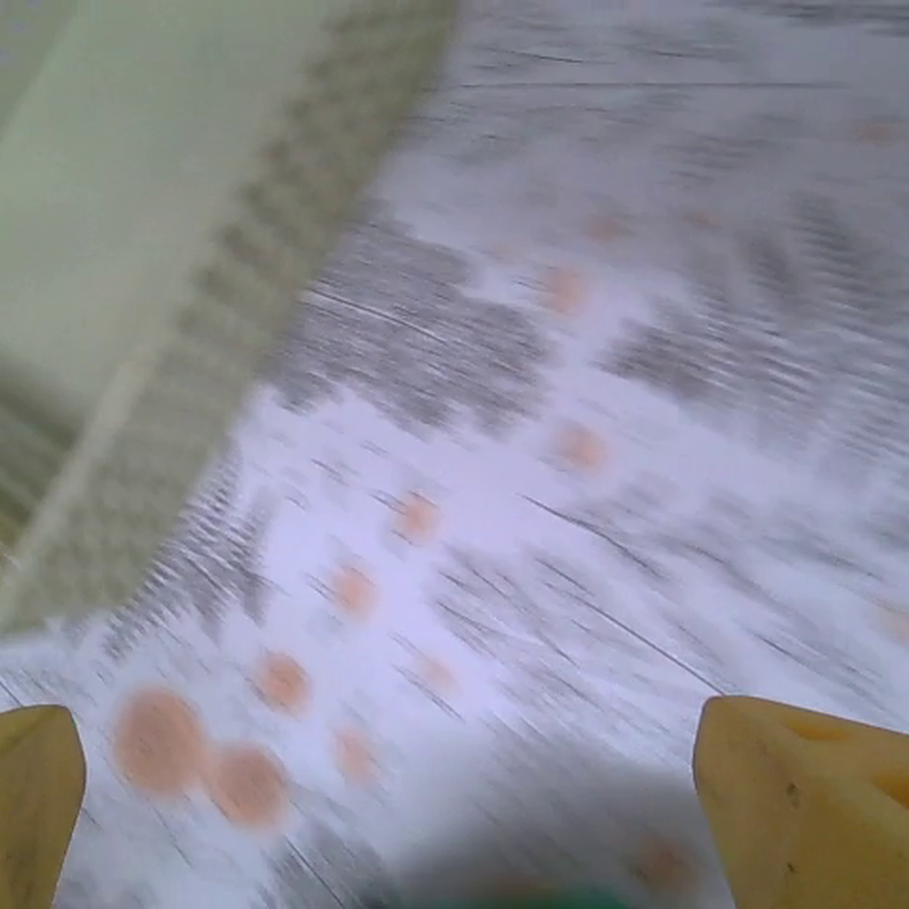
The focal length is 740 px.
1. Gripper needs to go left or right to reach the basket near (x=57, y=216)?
Left.
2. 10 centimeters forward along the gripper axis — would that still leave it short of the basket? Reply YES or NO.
YES.
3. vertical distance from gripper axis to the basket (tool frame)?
Up 2.8 centimeters.
